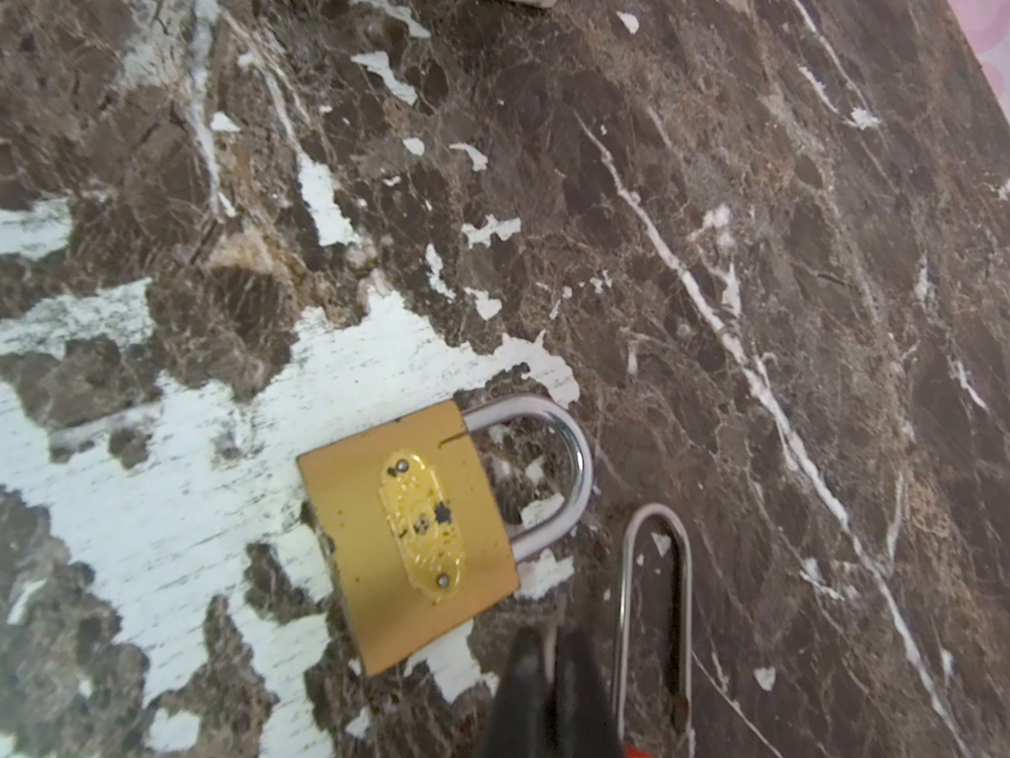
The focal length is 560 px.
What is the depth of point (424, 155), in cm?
17.4
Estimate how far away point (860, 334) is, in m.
0.241
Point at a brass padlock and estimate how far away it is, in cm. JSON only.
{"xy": [424, 551], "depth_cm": 12.7}
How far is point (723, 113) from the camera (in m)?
0.242
